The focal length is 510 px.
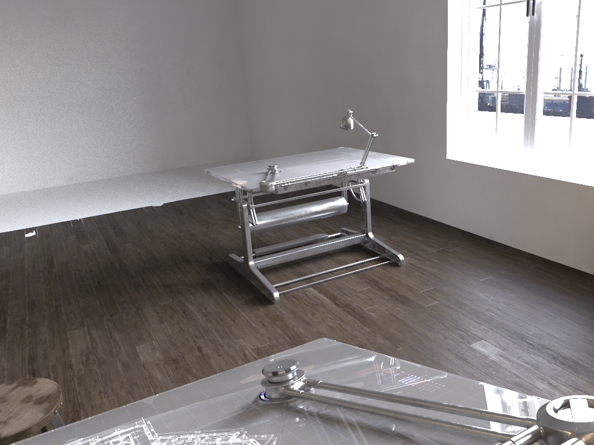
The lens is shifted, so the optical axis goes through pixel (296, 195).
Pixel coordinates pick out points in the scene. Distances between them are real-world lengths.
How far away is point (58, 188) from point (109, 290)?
13.4ft

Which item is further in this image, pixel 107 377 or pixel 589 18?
pixel 589 18

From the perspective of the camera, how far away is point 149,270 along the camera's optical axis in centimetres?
401

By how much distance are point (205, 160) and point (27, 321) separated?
16.7ft

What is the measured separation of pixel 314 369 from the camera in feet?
4.55

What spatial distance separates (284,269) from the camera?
3.87m

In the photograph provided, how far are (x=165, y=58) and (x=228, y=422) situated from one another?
23.6 ft

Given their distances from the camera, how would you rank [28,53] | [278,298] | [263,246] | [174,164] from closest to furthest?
1. [278,298]
2. [263,246]
3. [28,53]
4. [174,164]

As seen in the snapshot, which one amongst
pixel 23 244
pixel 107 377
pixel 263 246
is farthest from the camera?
pixel 23 244

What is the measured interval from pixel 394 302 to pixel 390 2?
2922 millimetres

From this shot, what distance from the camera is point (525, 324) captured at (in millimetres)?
2884

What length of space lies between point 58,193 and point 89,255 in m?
2.85

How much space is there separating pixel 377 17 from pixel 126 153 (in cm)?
439

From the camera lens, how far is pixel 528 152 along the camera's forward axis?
3.90 meters

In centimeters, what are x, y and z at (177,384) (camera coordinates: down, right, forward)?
(94, -59, 255)

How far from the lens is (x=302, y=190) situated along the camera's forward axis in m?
6.13

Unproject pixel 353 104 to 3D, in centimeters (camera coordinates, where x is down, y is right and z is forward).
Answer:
(-100, 62, 562)

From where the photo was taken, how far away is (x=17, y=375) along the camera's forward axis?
8.95 feet

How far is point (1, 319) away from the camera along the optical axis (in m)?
3.37

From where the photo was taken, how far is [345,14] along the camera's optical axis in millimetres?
5457

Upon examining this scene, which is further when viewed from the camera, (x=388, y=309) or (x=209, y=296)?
(x=209, y=296)

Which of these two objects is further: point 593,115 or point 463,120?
point 593,115

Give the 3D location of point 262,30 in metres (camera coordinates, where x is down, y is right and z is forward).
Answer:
(-2.36, -0.49, 7.34)
